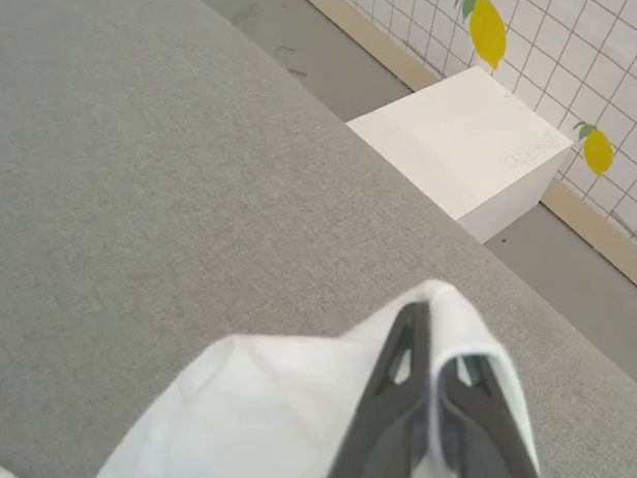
Distance between the surface at (263, 239) and the surface at (95, 21) please
Report lengths in millimetres.
280

Checking: how far is the surface at (116, 58) from the surface at (395, 52) (millimetres)?
692

please estimate depth for the surface at (95, 21)
Report lengths in millimetres.
481

camera to the surface at (124, 407) distance pls
Report lengths in millimetres.
268

Please report the distance between the lens and the surface at (263, 239). Report lengths in millimetres.
338

Please report the distance between the lens and the surface at (69, 395). Report lengths in millimetres.
272

